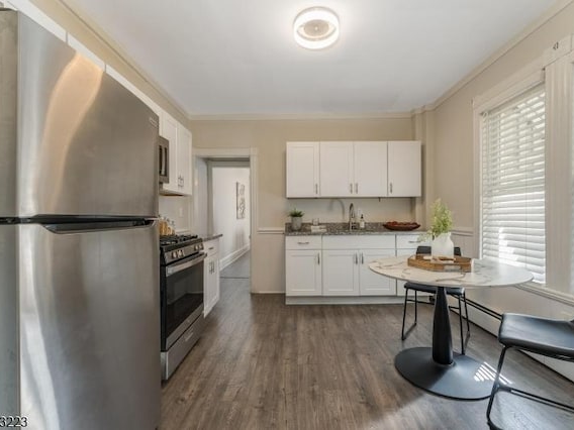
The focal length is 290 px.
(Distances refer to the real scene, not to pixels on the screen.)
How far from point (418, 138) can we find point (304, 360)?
10.6ft

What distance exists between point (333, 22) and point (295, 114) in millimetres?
2073

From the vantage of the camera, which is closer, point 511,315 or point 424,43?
point 511,315

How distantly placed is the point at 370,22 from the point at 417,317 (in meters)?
2.86

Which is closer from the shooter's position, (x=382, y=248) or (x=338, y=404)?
(x=338, y=404)

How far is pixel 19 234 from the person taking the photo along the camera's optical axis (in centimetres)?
74

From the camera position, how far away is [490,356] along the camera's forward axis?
2204 millimetres

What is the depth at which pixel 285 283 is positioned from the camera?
13.0 ft

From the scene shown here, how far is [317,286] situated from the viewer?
3611mm

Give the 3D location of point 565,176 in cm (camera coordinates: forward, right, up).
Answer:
(192, 192, 27)

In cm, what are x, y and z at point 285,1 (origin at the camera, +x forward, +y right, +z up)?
(195, -1, 144)

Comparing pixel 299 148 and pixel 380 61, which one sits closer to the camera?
pixel 380 61

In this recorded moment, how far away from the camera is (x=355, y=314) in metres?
3.28

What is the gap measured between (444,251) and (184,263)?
1.96 meters

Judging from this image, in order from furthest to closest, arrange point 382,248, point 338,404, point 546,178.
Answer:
1. point 382,248
2. point 546,178
3. point 338,404

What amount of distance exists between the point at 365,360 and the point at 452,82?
3.02 metres

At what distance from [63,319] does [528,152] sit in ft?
10.2

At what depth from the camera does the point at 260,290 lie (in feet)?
13.7

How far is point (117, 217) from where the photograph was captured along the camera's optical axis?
110 cm

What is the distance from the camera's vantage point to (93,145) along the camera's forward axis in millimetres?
939

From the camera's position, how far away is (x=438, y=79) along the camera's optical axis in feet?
10.1

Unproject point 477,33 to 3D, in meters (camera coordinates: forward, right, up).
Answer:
(2.29, 1.55, 1.47)

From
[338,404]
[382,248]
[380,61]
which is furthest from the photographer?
[382,248]
